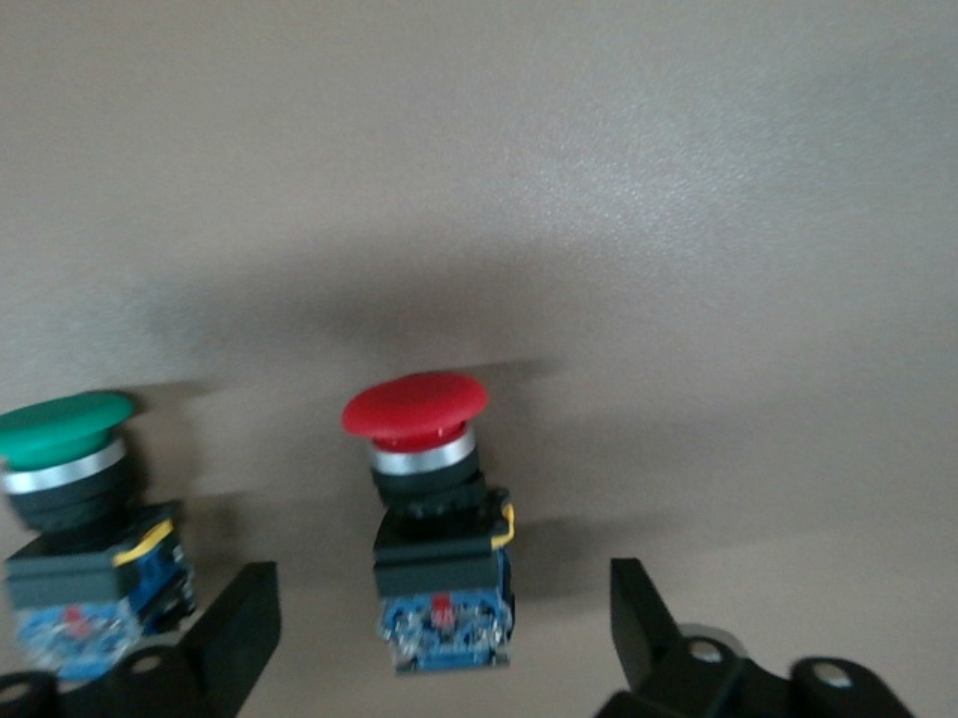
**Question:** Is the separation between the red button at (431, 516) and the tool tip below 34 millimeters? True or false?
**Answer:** True

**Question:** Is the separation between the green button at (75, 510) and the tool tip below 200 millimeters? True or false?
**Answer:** True

